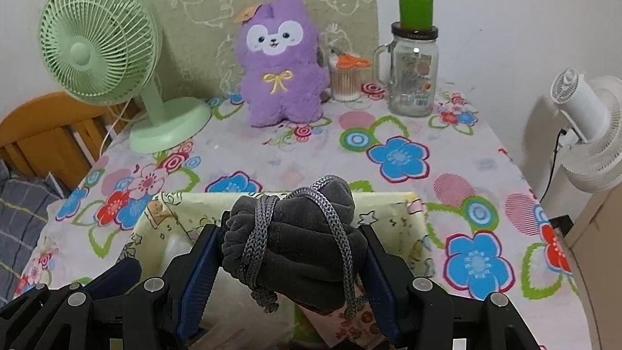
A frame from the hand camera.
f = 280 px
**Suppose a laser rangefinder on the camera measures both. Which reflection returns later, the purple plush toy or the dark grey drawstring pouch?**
the purple plush toy

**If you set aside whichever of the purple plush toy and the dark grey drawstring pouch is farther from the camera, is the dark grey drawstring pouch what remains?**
yes

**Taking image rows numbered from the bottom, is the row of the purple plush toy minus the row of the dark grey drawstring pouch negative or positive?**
positive

